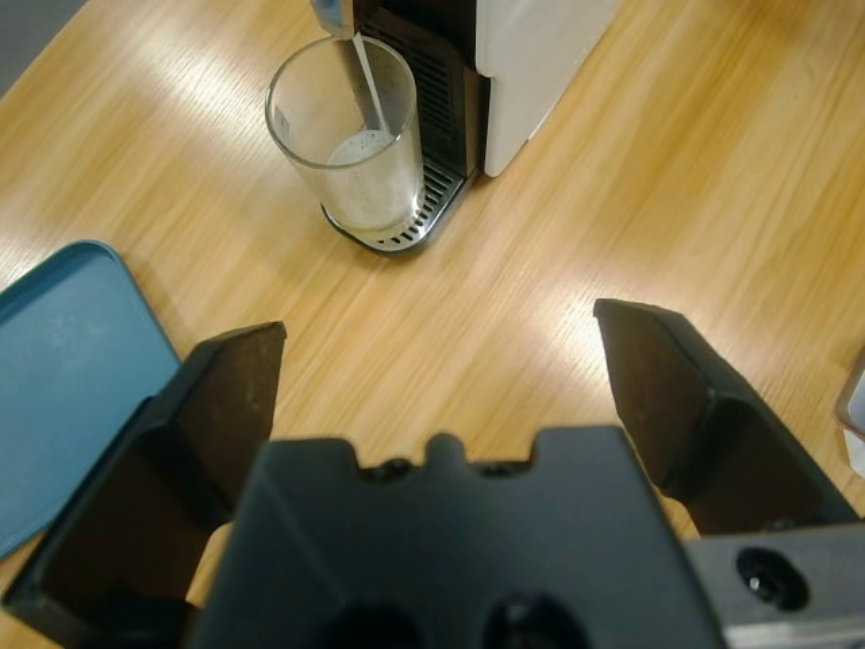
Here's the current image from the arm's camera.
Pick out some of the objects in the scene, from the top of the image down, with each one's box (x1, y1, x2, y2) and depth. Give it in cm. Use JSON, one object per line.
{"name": "black white coffee machine", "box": [312, 0, 618, 253], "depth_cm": 18.8}
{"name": "clear glass cup", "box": [265, 37, 423, 241], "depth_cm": 23.1}
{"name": "blue tray", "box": [0, 241, 178, 557], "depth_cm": 29.0}

